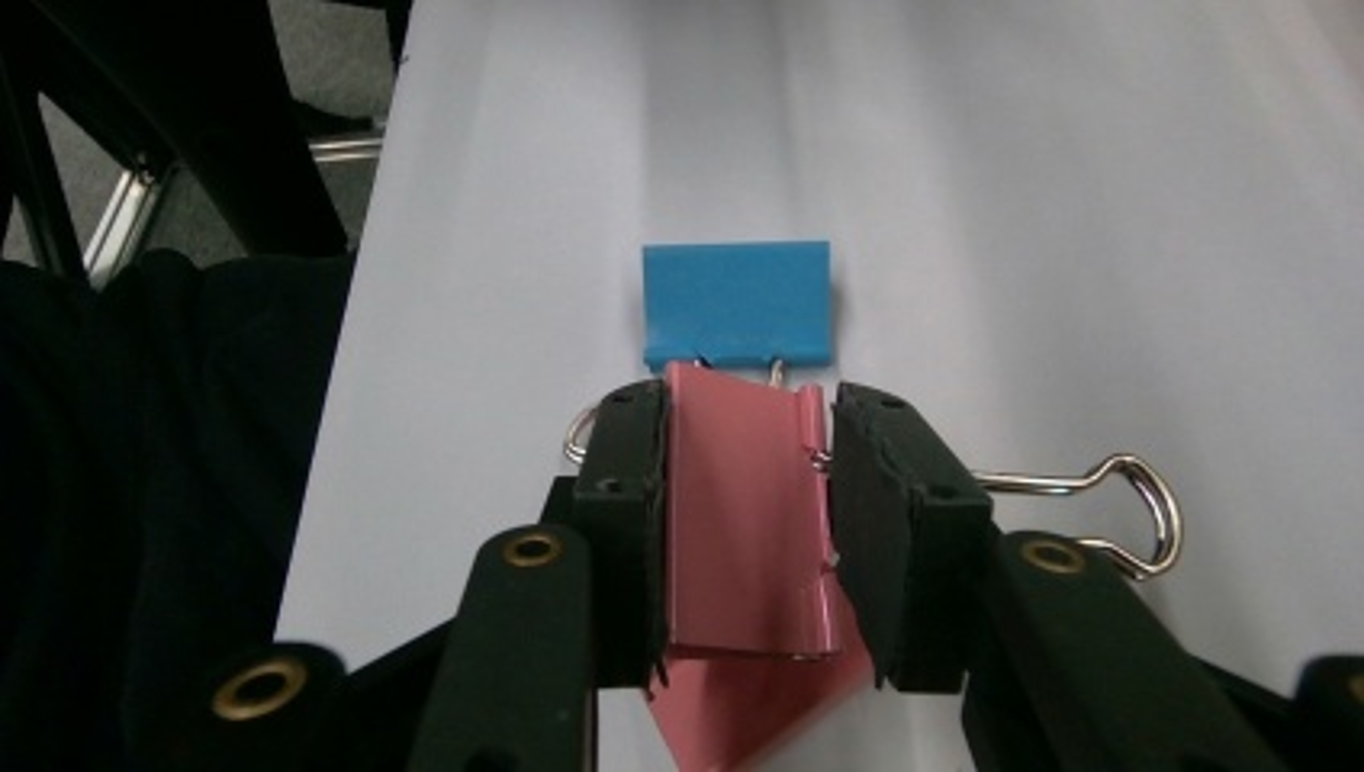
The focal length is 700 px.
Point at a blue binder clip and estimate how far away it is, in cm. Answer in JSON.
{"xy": [738, 300], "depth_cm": 15.4}
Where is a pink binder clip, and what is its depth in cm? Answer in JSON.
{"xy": [741, 516], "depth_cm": 9.6}
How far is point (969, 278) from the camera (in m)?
0.169
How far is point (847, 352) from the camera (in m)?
0.162
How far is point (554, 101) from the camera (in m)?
0.213
